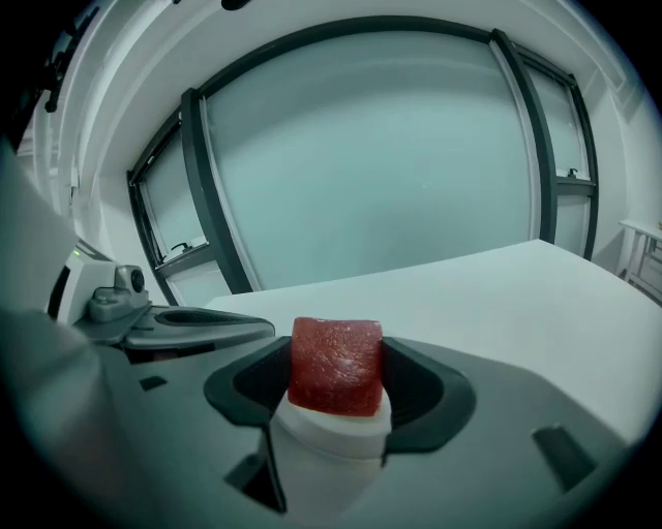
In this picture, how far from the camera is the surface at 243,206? 25.6 inches.
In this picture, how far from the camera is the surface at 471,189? 19.8 inches.
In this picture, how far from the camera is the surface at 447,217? 22.3 inches.
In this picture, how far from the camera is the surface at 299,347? 3.7 inches.
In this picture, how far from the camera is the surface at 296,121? 19.4 inches.
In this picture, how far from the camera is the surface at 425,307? 7.9 inches.
